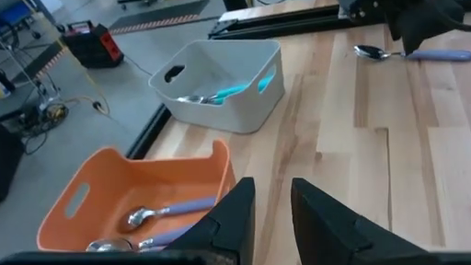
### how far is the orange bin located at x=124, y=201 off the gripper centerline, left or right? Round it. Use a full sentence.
The sideways correction needed to align the end effector with the orange bin located at x=124, y=201 is 18 cm to the left.

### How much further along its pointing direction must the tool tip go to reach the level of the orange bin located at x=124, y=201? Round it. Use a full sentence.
Along where the gripper points, the separation between its tips and the orange bin located at x=124, y=201 is 26 cm.

